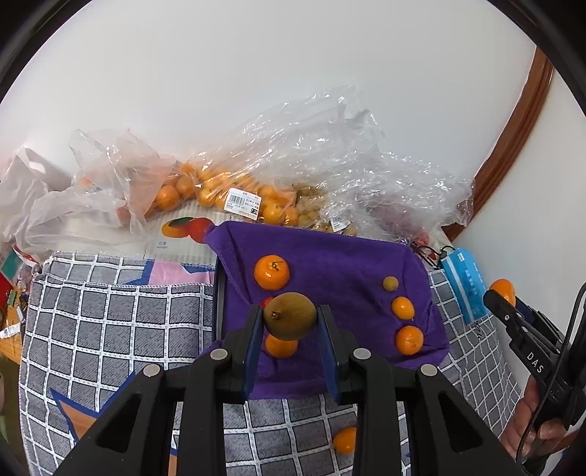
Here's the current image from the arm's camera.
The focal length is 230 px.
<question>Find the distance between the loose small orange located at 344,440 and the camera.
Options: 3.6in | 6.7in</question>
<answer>6.7in</answer>
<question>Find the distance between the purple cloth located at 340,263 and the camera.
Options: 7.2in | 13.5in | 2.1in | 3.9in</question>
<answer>13.5in</answer>
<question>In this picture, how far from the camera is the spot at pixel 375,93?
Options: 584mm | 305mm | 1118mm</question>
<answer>305mm</answer>
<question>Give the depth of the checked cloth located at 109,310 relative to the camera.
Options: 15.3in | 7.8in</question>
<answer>7.8in</answer>
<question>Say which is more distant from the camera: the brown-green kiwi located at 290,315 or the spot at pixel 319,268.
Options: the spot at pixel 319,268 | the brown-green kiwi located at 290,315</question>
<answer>the spot at pixel 319,268</answer>
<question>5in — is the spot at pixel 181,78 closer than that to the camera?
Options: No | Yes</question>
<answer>No</answer>
